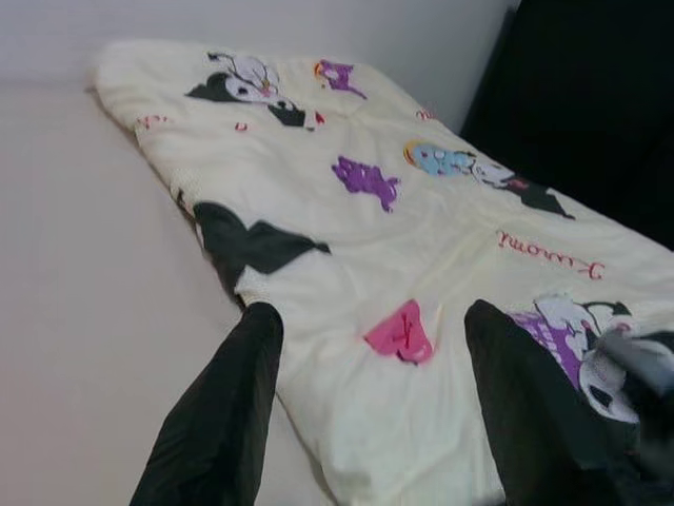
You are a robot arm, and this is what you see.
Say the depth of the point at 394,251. The point at 394,251 sits 494 millimeters from the camera.
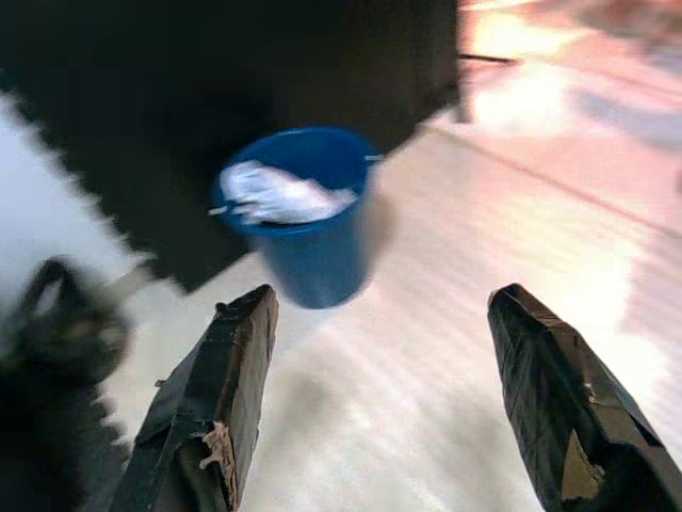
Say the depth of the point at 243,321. The point at 243,321 sits 84 millimeters from the camera.
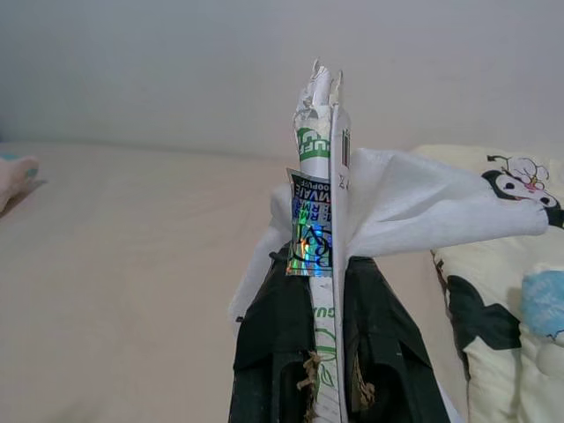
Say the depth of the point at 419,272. The point at 419,272 sits 608 millimeters from the camera.
